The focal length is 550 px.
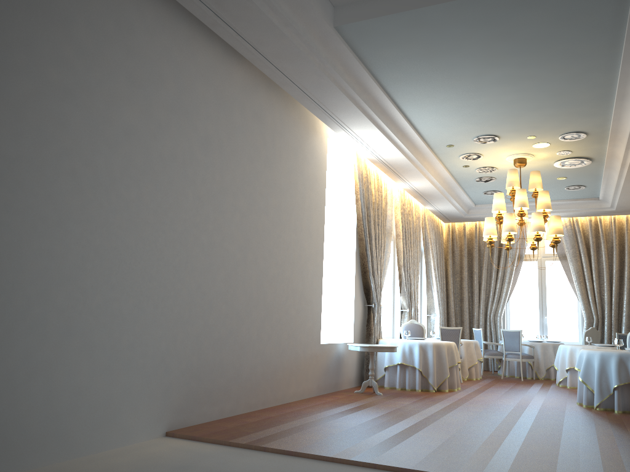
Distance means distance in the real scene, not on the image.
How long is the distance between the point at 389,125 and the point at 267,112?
228 centimetres

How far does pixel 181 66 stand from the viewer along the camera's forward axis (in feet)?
18.3

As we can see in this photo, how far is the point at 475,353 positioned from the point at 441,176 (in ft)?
13.0

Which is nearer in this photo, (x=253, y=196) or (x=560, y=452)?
(x=560, y=452)

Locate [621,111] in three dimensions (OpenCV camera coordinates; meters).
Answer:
(4.43, -1.80, 7.90)

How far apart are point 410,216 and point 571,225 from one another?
15.7 ft

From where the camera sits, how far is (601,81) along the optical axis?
23.3 ft

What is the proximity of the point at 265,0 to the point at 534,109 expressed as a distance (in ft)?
15.4

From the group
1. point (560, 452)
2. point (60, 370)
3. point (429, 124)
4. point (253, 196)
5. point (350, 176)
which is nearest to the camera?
point (60, 370)

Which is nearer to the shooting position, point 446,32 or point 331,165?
point 446,32

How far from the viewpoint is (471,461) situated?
14.6ft

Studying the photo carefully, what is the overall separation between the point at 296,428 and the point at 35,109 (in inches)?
150

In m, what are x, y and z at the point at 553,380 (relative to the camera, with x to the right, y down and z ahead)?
(5.44, 3.29, 12.45)

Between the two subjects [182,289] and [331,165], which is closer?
[182,289]

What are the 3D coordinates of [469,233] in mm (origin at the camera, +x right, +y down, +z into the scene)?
(4400, -61, 15513)

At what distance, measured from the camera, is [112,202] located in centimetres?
467

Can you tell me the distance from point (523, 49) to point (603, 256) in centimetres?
924

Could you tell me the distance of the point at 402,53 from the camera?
21.5 ft

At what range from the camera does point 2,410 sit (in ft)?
12.2

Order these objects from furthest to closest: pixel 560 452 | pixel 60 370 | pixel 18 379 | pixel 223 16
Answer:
pixel 223 16 → pixel 560 452 → pixel 60 370 → pixel 18 379

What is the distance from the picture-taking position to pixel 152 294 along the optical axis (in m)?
5.07

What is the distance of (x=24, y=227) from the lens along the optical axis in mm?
3913

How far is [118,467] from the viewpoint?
404 cm
